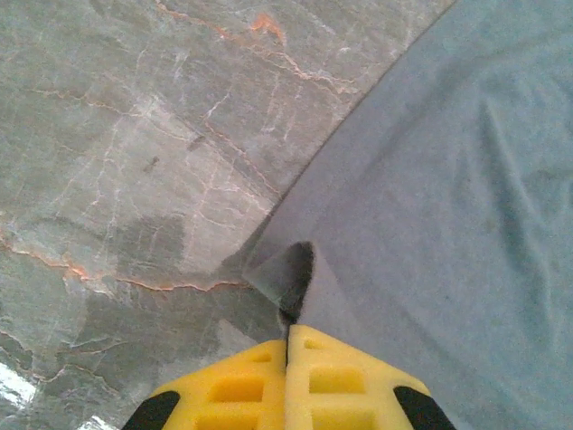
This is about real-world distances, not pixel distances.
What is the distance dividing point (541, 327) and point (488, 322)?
1.89 inches

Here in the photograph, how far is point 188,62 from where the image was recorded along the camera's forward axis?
16.8cm

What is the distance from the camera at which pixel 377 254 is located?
198 millimetres

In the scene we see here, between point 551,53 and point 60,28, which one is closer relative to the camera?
point 60,28

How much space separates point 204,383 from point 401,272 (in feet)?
0.531

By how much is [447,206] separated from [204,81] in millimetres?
158

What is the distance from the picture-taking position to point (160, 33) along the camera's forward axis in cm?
16.5

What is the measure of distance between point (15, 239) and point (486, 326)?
0.255m

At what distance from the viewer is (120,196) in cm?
15.4

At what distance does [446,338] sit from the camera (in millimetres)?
210

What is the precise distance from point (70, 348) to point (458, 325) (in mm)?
206

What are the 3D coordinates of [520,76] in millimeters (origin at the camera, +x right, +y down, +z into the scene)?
(164, -97, 249)

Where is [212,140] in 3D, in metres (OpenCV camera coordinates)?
(-0.035, -0.036, 0.170)

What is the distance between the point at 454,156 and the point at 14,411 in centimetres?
25.4

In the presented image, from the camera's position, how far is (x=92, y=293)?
14.7 cm

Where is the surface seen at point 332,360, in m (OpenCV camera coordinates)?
(0.009, 0.027, 0.067)

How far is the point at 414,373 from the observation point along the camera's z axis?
201mm

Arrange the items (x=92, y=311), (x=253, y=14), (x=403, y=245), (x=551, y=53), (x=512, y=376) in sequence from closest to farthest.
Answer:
(x=92, y=311), (x=253, y=14), (x=403, y=245), (x=512, y=376), (x=551, y=53)

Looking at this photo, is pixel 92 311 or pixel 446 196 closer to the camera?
pixel 92 311

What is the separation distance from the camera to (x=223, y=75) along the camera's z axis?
174mm

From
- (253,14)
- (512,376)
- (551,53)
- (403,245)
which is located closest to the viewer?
(253,14)

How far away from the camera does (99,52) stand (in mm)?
155

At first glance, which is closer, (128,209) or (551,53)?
(128,209)
